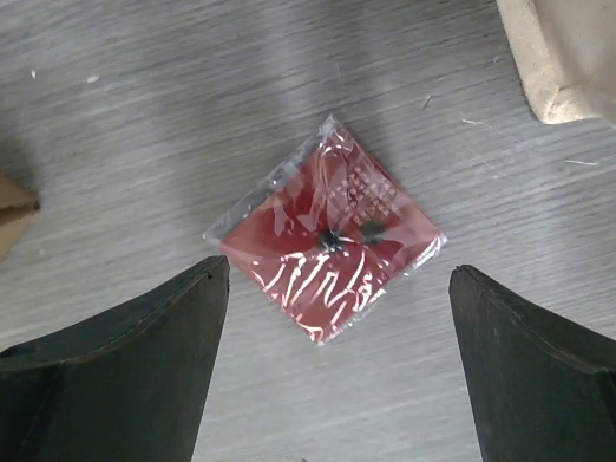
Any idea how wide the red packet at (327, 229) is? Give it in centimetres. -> 7.0 centimetres or so.
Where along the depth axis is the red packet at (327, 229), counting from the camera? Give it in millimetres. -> It's roughly 185 millimetres from the lens.
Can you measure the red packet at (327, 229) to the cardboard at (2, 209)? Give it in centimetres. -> About 12.1 centimetres apart.
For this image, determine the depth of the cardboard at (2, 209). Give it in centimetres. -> I'd say 16.9 centimetres.
